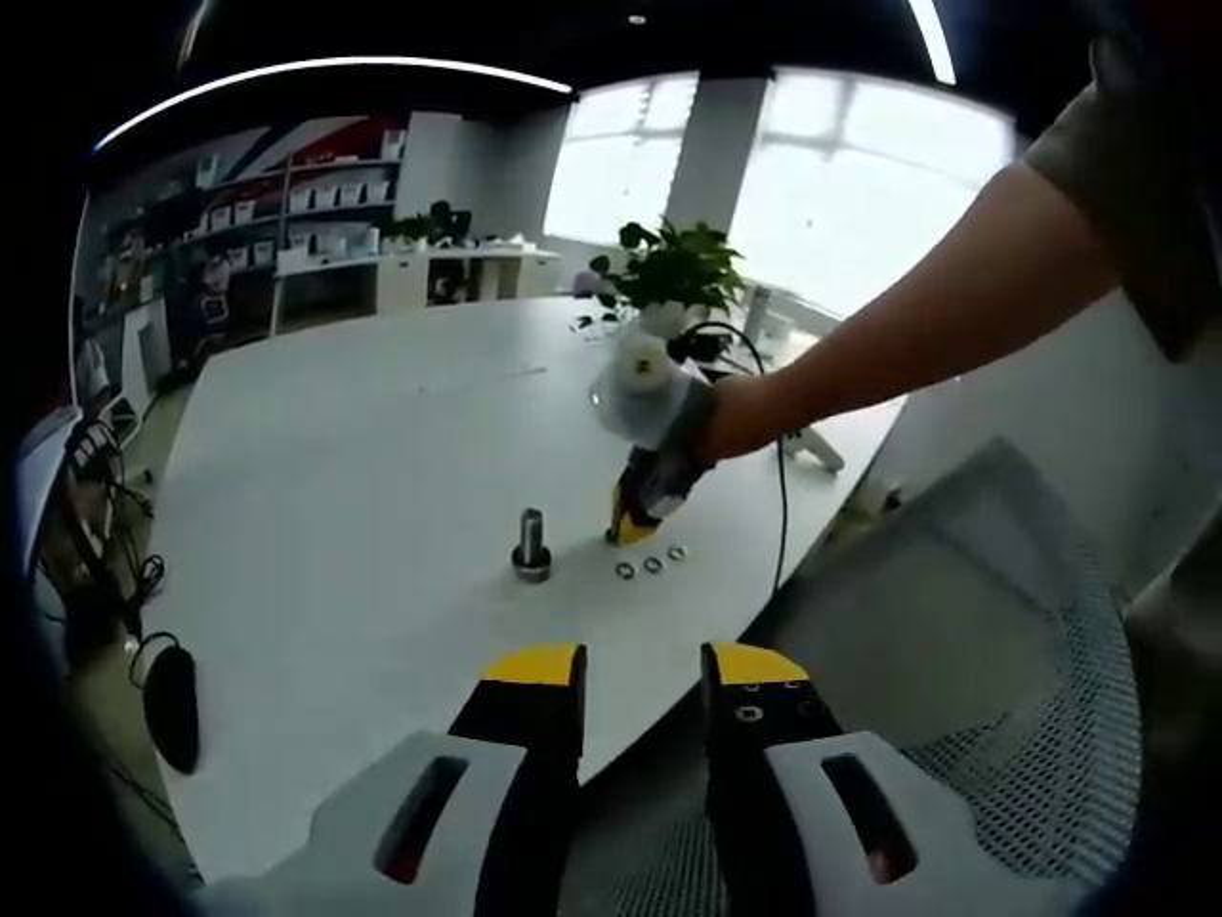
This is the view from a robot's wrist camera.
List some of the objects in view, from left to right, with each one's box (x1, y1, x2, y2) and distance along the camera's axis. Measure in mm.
- white desk: [147, 298, 899, 881], 348 mm
- white desk: [271, 246, 559, 336], 3255 mm
- green potted plant: [380, 214, 437, 246], 2624 mm
- metal bolt: [512, 508, 552, 583], 338 mm
- green potted plant: [590, 220, 743, 338], 983 mm

